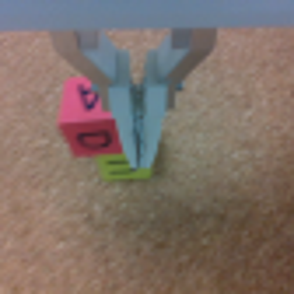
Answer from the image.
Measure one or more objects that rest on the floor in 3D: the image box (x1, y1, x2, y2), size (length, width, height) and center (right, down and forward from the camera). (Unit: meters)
yellow-green letter block: [94, 154, 150, 182]; [0.046, 0.016, 0.030]; [-0.022, 0.013, 0.252] m

